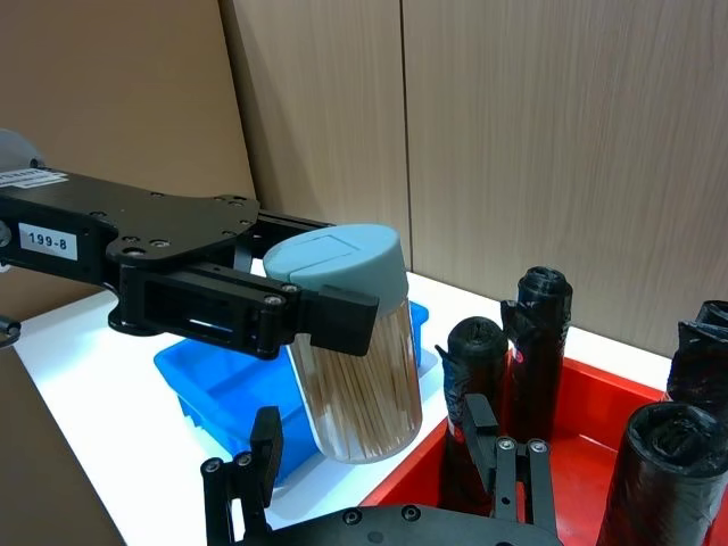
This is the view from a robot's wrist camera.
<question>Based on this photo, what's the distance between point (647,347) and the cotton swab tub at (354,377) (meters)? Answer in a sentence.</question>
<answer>Measured point to point, point (647,347) and the cotton swab tub at (354,377) are 0.484 meters apart.</answer>
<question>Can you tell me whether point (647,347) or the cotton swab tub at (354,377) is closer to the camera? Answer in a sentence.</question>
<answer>For point (647,347) versus the cotton swab tub at (354,377), closer to the camera is the cotton swab tub at (354,377).</answer>
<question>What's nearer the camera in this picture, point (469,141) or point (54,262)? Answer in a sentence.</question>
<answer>Between point (469,141) and point (54,262), the one closer to the camera is point (54,262).</answer>
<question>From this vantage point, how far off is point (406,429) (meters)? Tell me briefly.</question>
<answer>Along the camera's viewing axis, point (406,429) is 0.167 meters out.</answer>
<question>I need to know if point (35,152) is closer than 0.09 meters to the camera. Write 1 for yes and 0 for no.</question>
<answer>0</answer>
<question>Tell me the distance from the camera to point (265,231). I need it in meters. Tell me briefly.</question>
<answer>The photo places point (265,231) at a depth of 0.194 meters.</answer>
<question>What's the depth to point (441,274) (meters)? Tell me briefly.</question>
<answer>Point (441,274) lies at roughly 0.683 meters from the camera.</answer>
